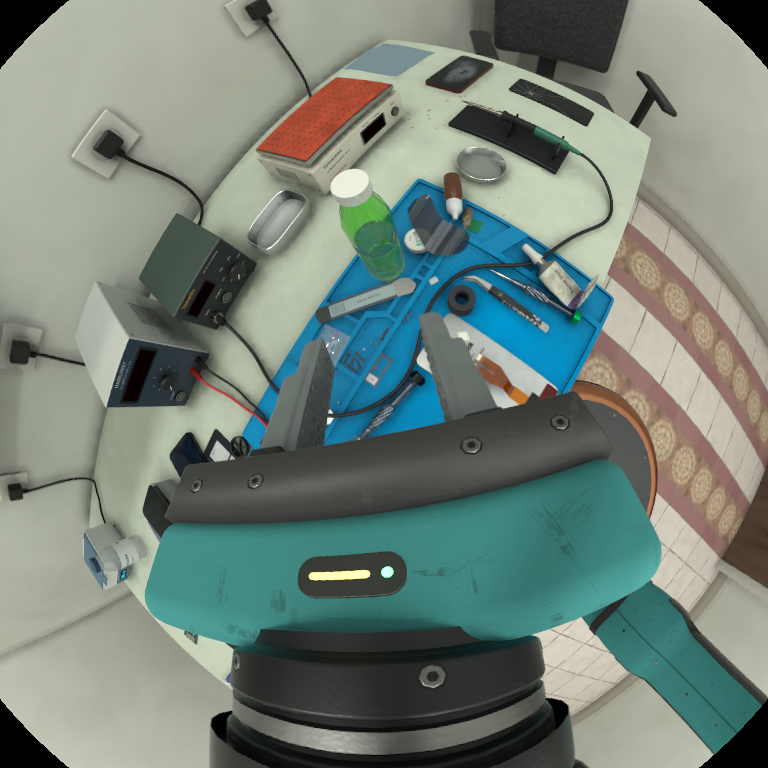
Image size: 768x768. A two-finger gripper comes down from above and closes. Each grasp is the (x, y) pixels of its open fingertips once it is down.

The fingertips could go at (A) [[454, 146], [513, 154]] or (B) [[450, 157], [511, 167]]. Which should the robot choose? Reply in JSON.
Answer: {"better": "B", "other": "slips"}

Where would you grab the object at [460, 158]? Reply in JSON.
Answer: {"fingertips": [[452, 157], [510, 166]]}

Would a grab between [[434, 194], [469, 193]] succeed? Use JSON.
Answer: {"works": true}

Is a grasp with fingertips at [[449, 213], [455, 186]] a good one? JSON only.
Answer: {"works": false, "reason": "too_narrow"}

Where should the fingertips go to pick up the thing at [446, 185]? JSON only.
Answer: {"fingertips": [[434, 198], [471, 200]]}

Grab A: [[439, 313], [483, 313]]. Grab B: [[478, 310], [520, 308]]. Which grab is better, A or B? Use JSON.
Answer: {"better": "A", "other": "finger_hits_object"}

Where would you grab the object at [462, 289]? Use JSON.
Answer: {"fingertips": [[439, 298], [482, 308]]}

